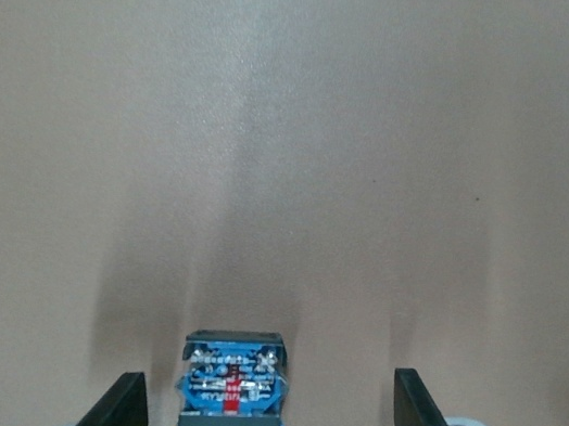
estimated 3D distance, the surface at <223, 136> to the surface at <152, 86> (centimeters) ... 3.6
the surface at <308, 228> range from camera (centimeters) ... 17.3
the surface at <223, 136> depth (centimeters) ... 17.7
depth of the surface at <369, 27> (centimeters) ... 18.9
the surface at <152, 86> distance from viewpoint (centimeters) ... 17.8
